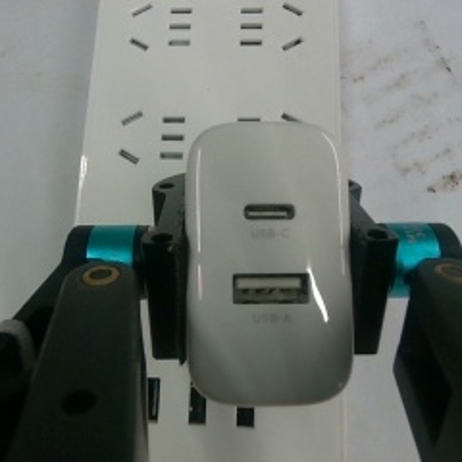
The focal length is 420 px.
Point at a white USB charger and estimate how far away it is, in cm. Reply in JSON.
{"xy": [266, 264], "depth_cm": 8.8}
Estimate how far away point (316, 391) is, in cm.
8.5
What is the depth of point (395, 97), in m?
0.17
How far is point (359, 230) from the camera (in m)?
0.09
